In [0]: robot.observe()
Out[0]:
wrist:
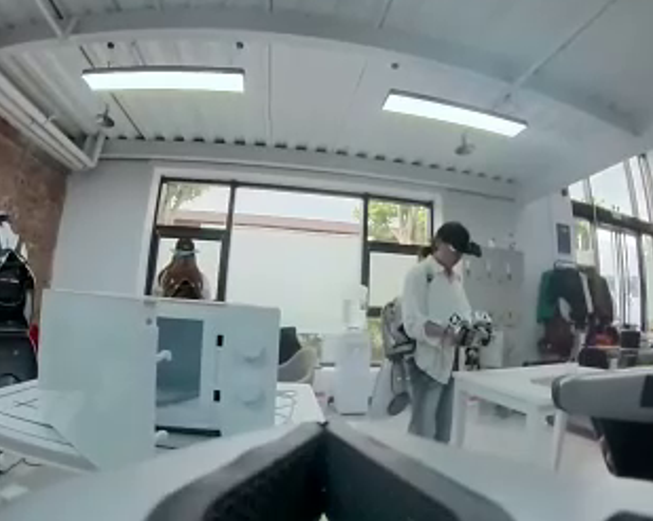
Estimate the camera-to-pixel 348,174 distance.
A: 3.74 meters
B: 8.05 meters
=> A
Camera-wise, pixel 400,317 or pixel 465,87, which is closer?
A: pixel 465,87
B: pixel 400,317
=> B
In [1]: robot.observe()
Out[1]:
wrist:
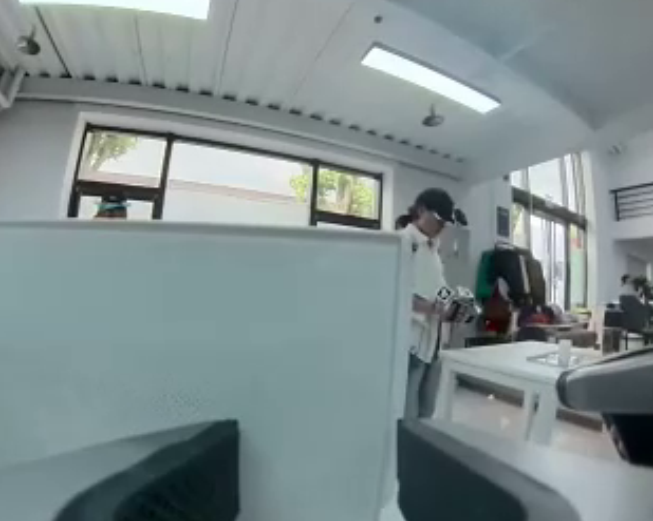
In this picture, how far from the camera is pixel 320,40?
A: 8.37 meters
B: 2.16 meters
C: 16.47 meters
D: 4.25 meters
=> B
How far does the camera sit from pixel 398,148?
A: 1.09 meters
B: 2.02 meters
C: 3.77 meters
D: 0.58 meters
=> C
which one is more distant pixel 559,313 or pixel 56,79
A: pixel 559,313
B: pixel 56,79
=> A
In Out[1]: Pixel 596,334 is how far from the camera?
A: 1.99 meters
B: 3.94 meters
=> B
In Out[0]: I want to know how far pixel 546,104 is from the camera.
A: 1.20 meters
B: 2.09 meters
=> B
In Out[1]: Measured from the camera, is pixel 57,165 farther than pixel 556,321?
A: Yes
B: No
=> B
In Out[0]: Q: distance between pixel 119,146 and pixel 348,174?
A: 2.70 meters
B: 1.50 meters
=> A
